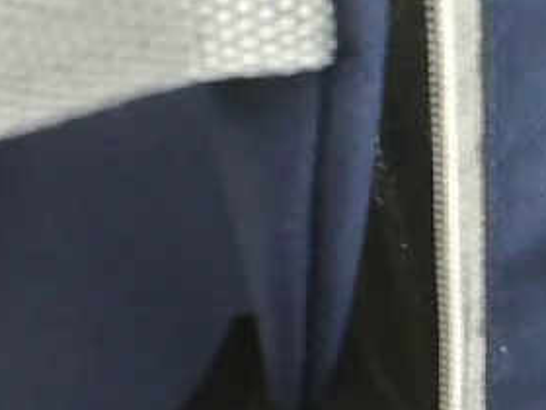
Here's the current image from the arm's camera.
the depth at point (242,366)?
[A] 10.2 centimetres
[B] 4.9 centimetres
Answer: A
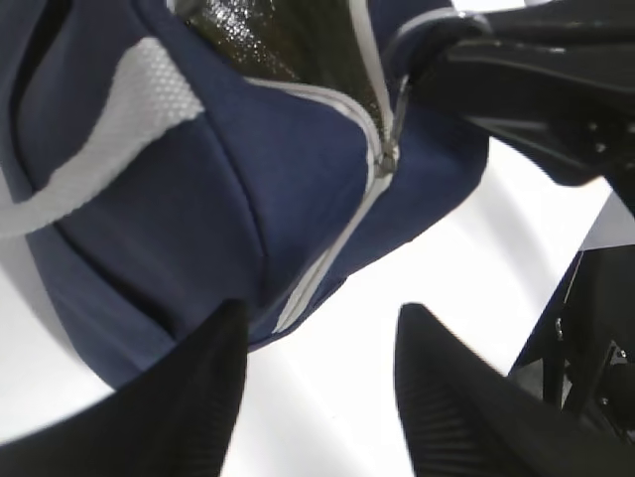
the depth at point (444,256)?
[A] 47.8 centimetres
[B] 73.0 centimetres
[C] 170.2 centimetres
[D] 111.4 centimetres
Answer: A
